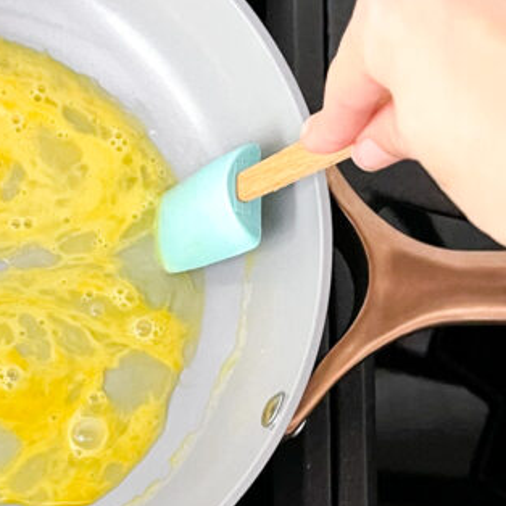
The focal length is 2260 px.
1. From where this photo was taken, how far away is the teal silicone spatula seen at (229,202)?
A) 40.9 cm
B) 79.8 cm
B) 79.8 cm
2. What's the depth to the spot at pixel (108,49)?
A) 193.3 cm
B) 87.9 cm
B) 87.9 cm
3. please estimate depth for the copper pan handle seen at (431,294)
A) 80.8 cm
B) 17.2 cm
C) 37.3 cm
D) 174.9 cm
A) 80.8 cm
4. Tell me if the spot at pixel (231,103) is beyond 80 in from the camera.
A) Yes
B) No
B) No
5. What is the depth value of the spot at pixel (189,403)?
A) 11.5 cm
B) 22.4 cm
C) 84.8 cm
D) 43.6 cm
C) 84.8 cm
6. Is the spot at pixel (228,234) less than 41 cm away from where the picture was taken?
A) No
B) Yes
A) No
